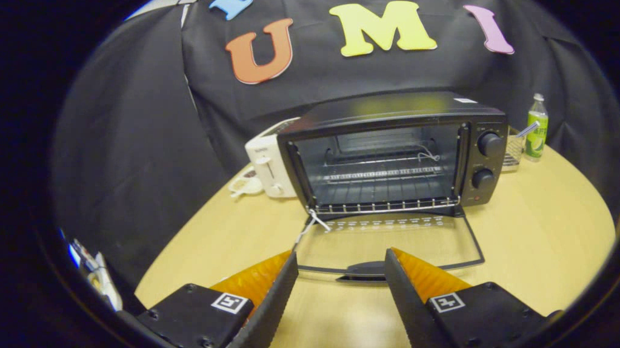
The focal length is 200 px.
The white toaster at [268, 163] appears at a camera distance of 16 in.
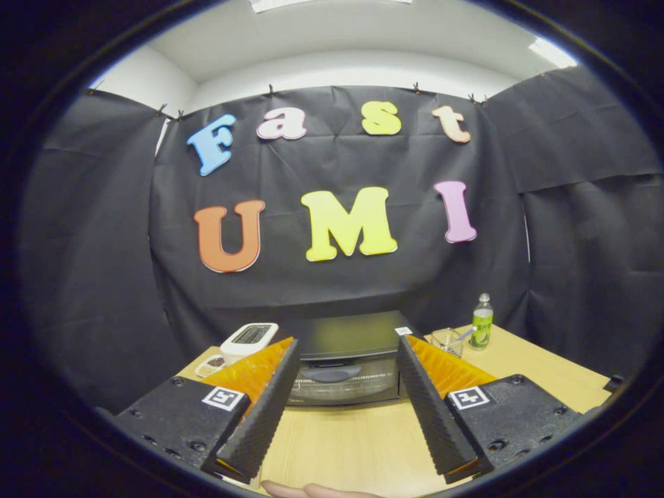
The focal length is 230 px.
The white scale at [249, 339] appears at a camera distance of 21 in.
